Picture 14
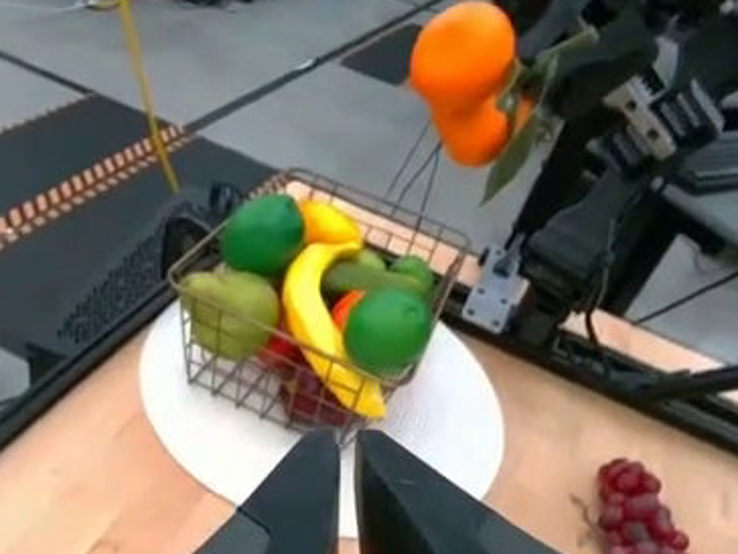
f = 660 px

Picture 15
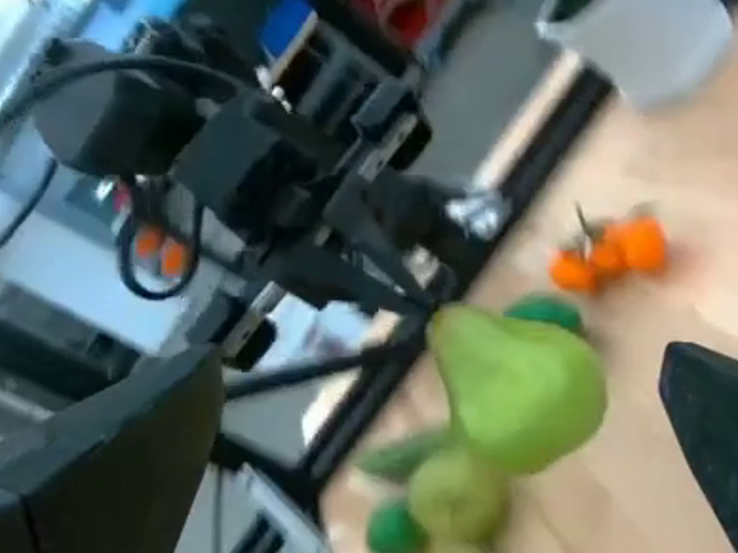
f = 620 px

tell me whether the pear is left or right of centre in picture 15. right
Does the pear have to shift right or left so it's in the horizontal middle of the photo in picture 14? right
